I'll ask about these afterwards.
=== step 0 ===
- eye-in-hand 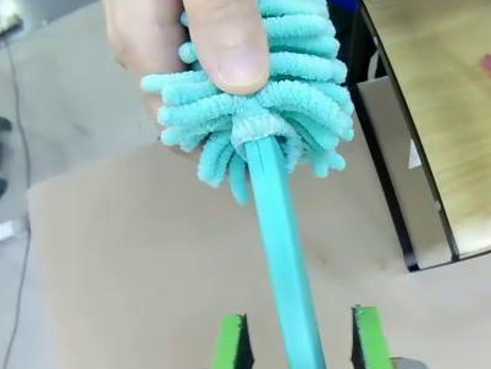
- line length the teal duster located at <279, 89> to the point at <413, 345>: 14 inches
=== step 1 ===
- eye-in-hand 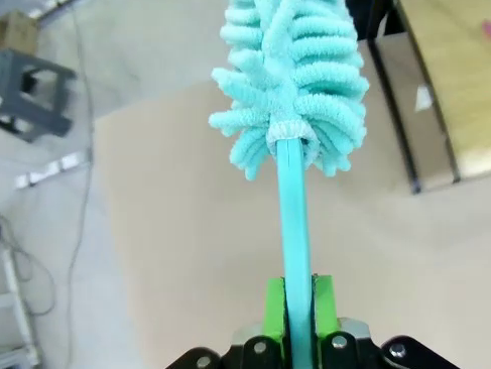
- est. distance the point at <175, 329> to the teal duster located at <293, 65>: 16 inches
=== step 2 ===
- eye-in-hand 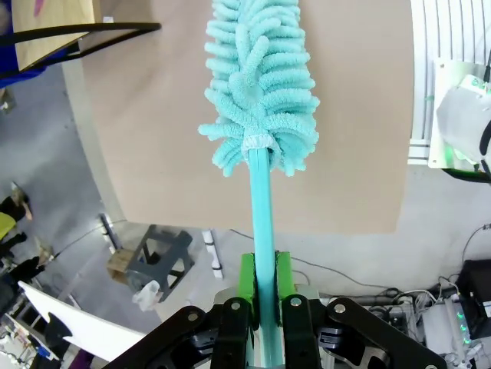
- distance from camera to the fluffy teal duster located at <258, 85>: 5 inches
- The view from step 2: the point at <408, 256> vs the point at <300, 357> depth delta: 56 inches
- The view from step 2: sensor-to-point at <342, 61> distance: 14 inches
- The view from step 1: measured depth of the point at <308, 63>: 5 inches
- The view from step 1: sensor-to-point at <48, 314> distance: 59 inches
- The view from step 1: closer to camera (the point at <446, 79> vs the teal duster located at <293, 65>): the teal duster located at <293, 65>
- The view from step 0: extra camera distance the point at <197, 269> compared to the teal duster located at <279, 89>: 12 inches
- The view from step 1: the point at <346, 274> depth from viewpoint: 16 inches
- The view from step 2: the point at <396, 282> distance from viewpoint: 63 inches
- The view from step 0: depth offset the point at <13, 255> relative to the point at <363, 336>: 53 inches
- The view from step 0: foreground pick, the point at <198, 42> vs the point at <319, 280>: the point at <198, 42>
